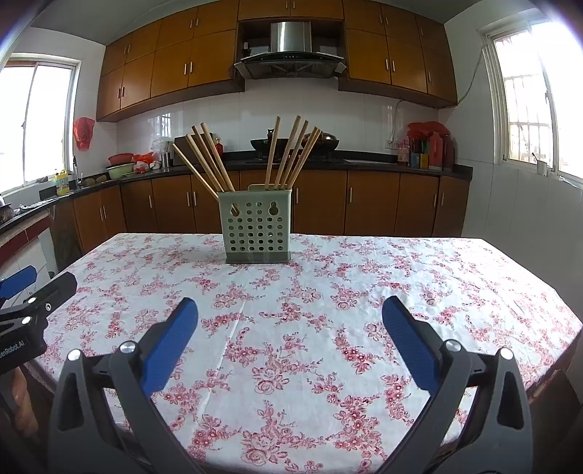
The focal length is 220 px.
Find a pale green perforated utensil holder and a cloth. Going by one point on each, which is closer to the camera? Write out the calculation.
Pale green perforated utensil holder: pixel (255, 236), depth ≈ 40.7 cm
Cloth: pixel (290, 376), depth ≈ 19.8 cm
Compare the depths: 19.8 < 40.7
Closer: cloth
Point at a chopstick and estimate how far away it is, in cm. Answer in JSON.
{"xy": [278, 177], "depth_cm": 36.4}
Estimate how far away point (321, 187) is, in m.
1.508
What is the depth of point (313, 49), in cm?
154.6
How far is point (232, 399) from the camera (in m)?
0.166
